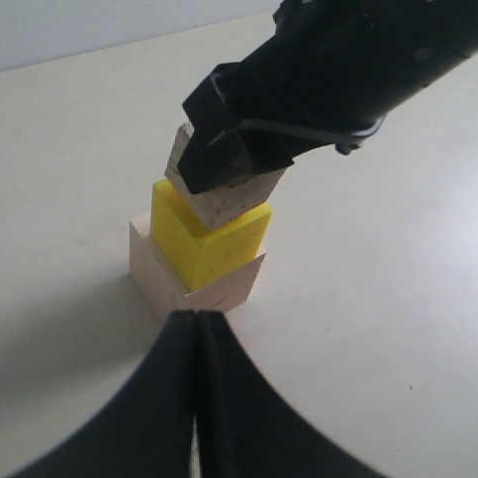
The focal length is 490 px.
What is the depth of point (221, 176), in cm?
26.1
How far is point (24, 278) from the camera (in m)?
0.436
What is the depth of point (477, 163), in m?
0.591
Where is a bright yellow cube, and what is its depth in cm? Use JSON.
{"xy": [202, 254], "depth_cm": 31.9}
